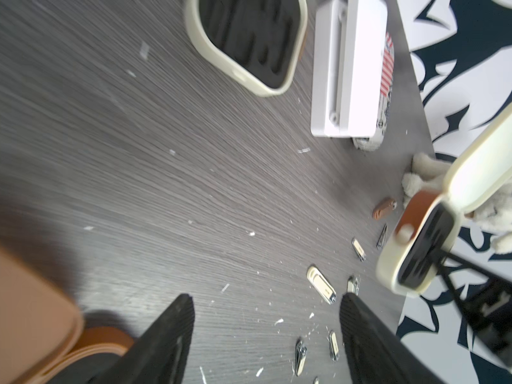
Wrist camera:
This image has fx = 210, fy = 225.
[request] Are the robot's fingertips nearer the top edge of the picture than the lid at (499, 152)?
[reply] No.
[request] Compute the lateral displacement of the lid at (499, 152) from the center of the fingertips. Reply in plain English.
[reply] About 24.9 centimeters to the right, I think.
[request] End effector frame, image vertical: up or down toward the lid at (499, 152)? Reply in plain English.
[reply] Should be up.
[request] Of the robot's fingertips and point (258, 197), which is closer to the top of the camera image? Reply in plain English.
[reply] Point (258, 197) is closer to the top edge than the robot's fingertips.
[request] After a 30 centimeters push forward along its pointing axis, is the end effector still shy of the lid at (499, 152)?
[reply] no
